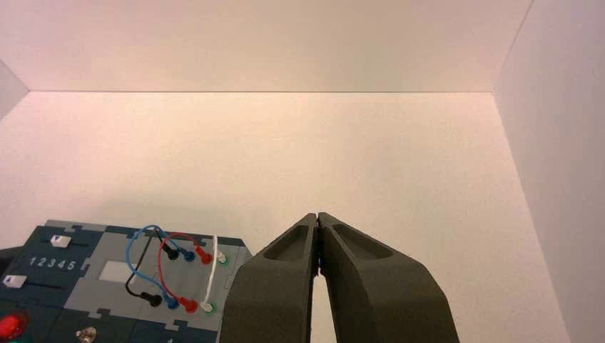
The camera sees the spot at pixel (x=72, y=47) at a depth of 0.674 meters.
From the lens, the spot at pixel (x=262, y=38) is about 0.603 meters away.
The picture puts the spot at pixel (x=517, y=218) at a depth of 0.466 meters.
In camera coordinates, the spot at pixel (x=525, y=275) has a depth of 0.417 meters.
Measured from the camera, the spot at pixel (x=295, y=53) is 0.619 meters away.
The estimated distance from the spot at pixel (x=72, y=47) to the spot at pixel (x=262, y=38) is 0.441 meters.
